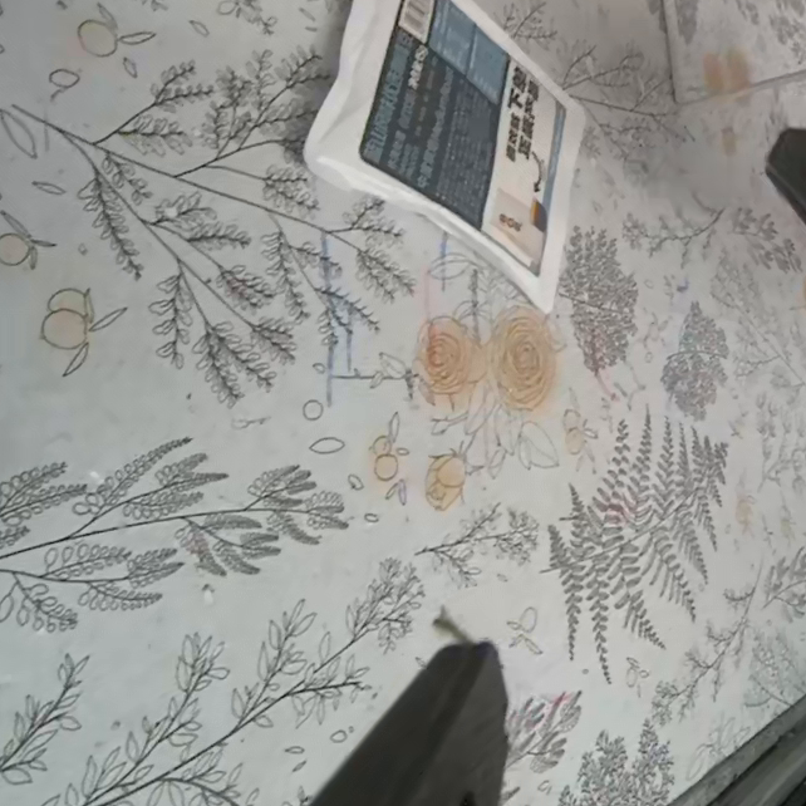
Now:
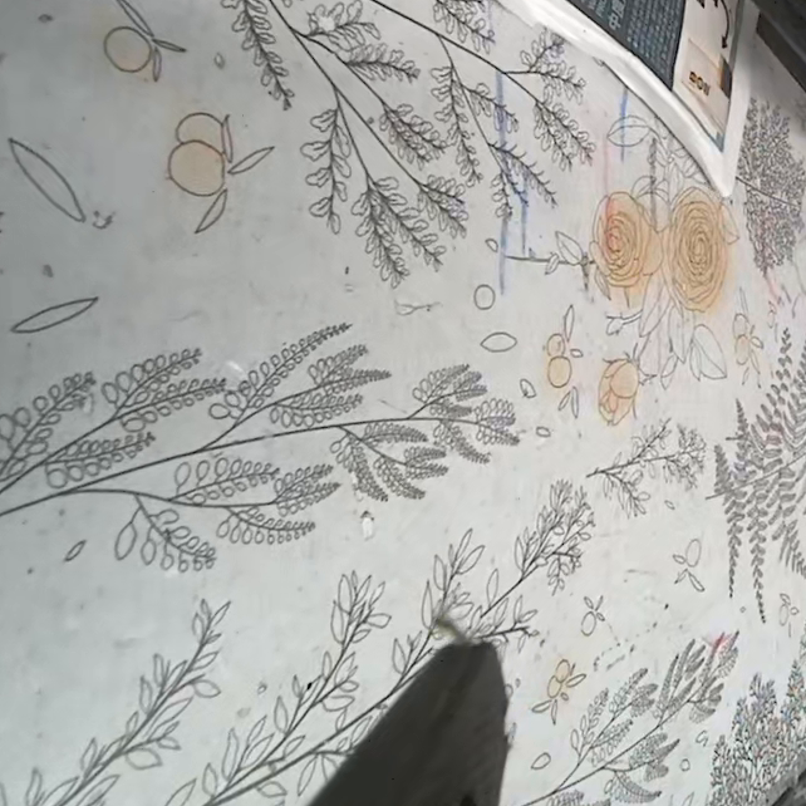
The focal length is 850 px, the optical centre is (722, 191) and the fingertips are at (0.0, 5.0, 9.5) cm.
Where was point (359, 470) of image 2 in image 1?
[200, 552]
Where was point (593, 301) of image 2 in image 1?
[417, 408]
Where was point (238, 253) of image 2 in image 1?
[97, 389]
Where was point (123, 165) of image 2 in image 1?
[7, 331]
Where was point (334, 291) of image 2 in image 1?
[178, 413]
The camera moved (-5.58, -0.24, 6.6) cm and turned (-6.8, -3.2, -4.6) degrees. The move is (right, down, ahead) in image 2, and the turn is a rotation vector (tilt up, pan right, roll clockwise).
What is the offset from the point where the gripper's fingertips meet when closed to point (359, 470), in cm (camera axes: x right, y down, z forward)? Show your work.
Same point in image 1: (200, 552)
Lens distortion: small
Corrected for the turn = (200, 552) rotated by (6.8, 3.2, 4.6) degrees = (260, 391)
Disparity in x = 260 − 359 = -99 px
Pixels from centre = 260 − 722 = -462 px
Depth = (focal length × move right − pixels from centre × move ahead) / disparity = (850 × (-5.58) − (-462) × 6.6) / (-99) = (-4743 − (-3049.2)) / (-99) = -1693.8 / (-99) = 17.1 cm
Right of the camera ≈ -7.3 cm
Down from the camera ≈ 5.3 cm
From the fingertips = (right, down, depth) − fingertips = (-7.3, 5.3, 17.1) − (0.0, 5.0, 9.5) = (-7.3, 0.3, 7.6) cm
Would the fingertips close on that exact spot? no
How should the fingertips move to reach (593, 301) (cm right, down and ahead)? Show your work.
Same point in image 1: (417, 408)
Lens distortion: small
Corrected for the turn = (417, 408) rotated by (6.8, 3.2, 4.6) degrees = (464, 278)
Disparity in x = 464 − 593 = -129 px
Pixels from centre = 464 − 722 = -258 px
Depth = (focal length × move right − pixels from centre × move ahead) / disparity = (850 × (-5.58) − (-258) × 6.6) / (-129) = (-4743 − (-1702.8)) / (-129) = -3040.2 / (-129) = 23.6 cm
Right of the camera ≈ -3.6 cm
Down from the camera ≈ 2.9 cm
From the fingertips = (right, down, depth) − fingertips = (-3.6, 2.9, 23.6) − (0.0, 5.0, 9.5) = (-3.6, -2.1, 14.1) cm
Would the fingertips close on that exact spot? no
